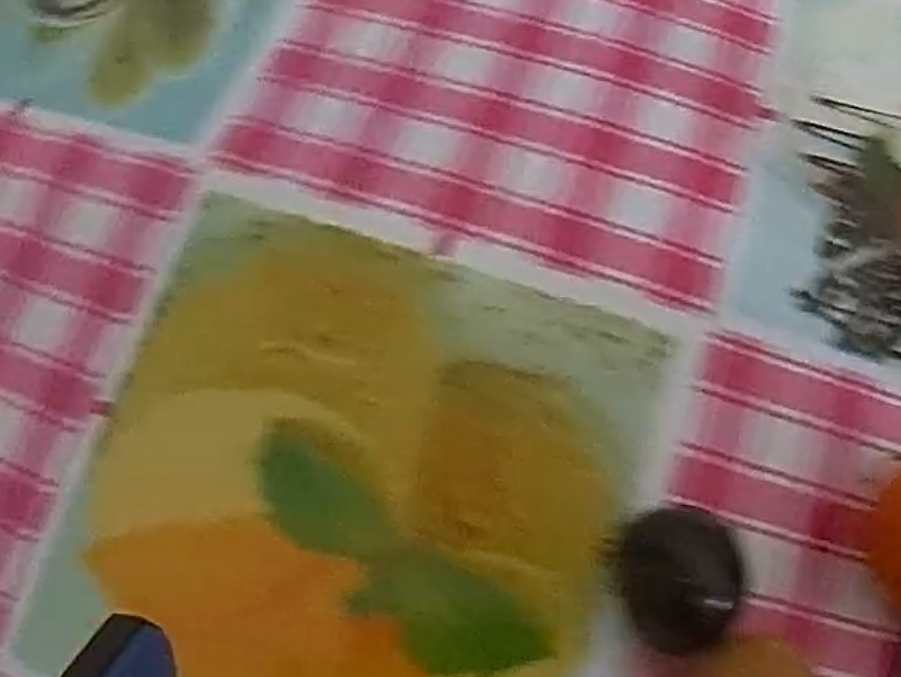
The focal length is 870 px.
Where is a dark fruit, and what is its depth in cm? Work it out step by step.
Pixel: (675, 562)
Opposite edges: (622, 598), (742, 558)
Span in the image = √((742 − 622)² + (598 − 558)²) = 126 px
True span ≈ 2.3 cm
Depth = focal length × true span / span in the image = 870 × 2.3 / 126 = 15.9 cm
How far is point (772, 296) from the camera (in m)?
0.194
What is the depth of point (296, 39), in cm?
20.8
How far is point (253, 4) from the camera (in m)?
0.211
